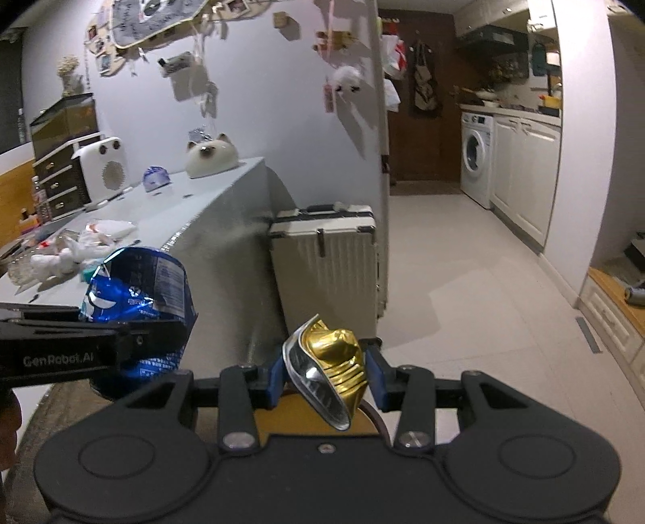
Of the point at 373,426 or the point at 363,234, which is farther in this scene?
the point at 363,234

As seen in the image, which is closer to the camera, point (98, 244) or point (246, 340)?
point (98, 244)

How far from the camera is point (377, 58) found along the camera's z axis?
797 mm

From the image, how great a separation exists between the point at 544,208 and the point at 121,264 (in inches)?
77.39

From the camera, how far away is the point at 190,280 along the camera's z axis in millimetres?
467

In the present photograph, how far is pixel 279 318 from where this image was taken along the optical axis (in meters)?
1.071

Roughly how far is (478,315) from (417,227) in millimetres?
988

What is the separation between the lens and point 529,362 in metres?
0.986

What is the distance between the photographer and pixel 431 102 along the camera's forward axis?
8.222ft

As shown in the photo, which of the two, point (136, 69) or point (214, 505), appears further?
point (136, 69)

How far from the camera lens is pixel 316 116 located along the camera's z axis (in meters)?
0.914

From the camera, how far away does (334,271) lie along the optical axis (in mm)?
975

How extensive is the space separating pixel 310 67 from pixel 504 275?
4.660 ft

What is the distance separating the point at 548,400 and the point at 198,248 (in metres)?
1.198

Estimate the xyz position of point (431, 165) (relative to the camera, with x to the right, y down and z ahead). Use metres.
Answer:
(1.066, -1.198, 2.841)

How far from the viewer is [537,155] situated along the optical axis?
1.390 meters

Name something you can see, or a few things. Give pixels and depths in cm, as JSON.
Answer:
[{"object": "pale tiled floor", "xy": [463, 263], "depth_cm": 164.3}, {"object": "washing machine", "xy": [477, 150], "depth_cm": 217.3}, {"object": "white ribbed suitcase", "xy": [325, 257], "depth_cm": 94.7}, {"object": "long white counter", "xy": [210, 201], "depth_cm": 56.6}, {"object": "squashed gold can", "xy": [335, 362], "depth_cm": 13.4}]

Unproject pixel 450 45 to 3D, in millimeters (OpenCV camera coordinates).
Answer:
(1215, -2363, 2153)
